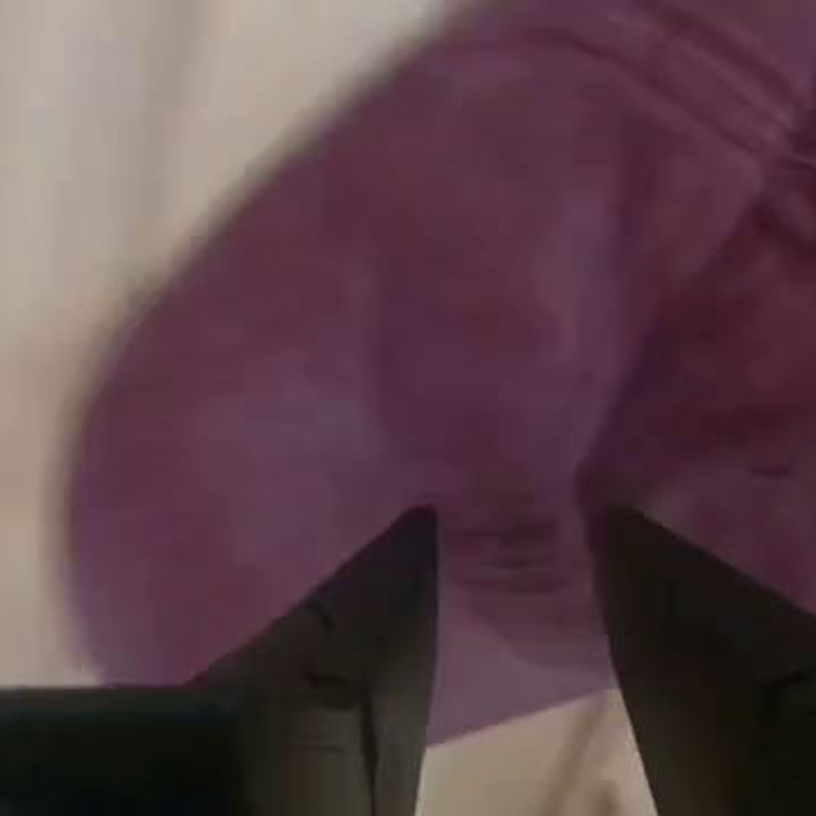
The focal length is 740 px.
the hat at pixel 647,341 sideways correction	Right by 0.029 m.
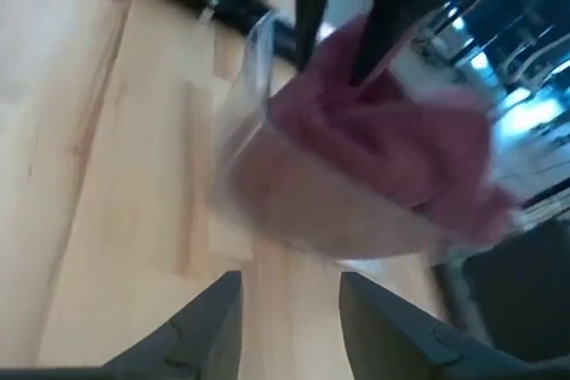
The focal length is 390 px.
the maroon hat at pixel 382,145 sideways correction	Right by 0.074 m.
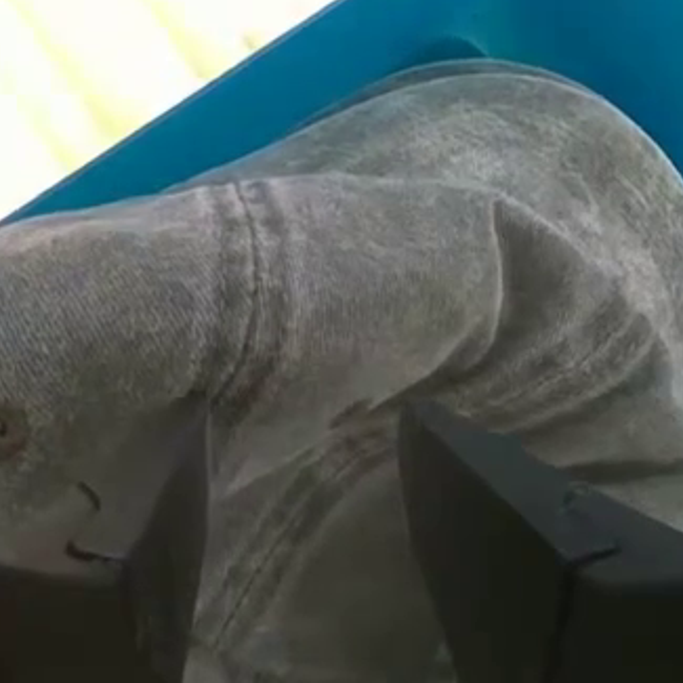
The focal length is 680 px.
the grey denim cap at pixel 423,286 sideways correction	Right by 0.020 m.
